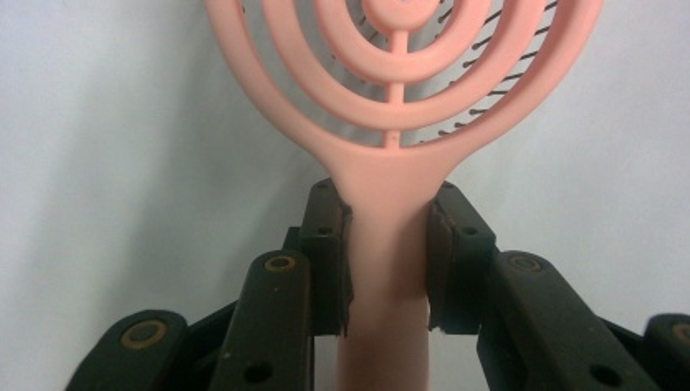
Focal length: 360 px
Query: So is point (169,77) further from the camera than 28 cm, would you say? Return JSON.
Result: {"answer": false}
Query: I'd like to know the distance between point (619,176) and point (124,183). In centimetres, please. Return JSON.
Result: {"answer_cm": 16.9}
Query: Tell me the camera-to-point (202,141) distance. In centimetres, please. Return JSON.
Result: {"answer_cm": 11.9}
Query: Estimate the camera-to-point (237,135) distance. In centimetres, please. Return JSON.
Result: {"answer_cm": 11.9}
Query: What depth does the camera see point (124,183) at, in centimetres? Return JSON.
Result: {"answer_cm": 12.0}
